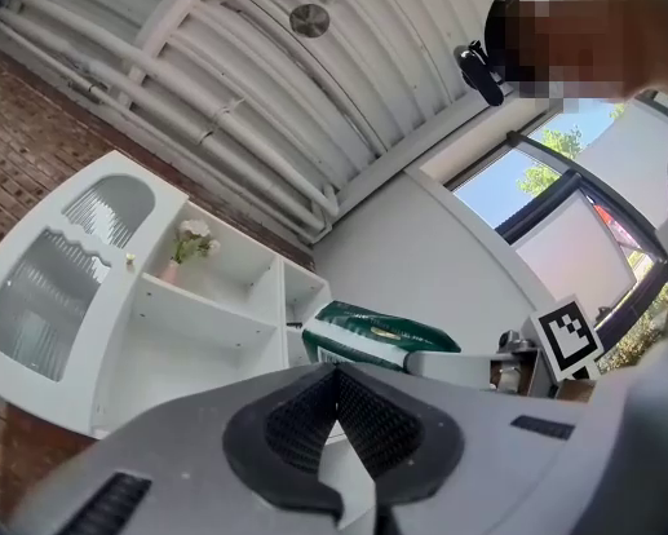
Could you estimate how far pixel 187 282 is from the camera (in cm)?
64.1

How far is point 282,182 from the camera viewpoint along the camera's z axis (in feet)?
4.361

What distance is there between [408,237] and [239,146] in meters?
1.256

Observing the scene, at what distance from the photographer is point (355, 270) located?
1386 mm

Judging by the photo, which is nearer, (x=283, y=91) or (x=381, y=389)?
(x=381, y=389)

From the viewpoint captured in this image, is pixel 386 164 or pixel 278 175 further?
pixel 386 164

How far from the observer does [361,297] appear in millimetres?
1252

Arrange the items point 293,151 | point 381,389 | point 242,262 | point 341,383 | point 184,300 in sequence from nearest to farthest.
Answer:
point 381,389
point 341,383
point 184,300
point 242,262
point 293,151

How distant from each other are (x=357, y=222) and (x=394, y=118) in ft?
3.151

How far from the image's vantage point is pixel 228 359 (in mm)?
612

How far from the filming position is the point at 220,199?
1200 mm

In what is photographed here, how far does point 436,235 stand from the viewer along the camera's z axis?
108.0cm

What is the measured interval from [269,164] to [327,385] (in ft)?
4.214

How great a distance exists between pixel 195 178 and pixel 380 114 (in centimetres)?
148.3

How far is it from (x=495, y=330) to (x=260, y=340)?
0.950m

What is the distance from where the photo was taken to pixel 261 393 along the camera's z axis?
70 mm

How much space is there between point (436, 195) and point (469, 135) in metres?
0.746

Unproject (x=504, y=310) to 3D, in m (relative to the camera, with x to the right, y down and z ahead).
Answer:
(0.753, 0.197, 0.691)

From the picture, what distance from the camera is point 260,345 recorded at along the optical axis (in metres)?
0.599

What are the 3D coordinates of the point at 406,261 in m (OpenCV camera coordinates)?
(0.443, -0.034, 1.150)

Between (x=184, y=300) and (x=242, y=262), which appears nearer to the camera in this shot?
(x=184, y=300)

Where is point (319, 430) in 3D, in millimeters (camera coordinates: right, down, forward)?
(-8, 86, 85)

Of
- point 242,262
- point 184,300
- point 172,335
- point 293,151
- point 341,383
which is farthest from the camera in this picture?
point 293,151
